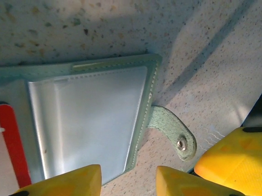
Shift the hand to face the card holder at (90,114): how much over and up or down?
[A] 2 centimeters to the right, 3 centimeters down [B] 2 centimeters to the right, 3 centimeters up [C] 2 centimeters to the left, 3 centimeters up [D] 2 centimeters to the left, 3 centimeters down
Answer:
[C]
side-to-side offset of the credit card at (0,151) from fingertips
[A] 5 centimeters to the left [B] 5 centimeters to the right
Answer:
[A]
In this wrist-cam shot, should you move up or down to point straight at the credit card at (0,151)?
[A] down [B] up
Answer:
[B]
